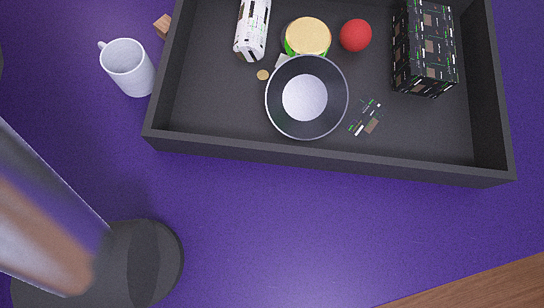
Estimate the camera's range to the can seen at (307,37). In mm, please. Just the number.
540
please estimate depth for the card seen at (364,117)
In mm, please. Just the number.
570
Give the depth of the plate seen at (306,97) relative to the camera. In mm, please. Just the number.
547
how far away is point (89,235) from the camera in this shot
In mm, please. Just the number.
264
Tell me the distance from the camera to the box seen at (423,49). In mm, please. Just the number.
540
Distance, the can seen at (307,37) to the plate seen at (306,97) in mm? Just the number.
108
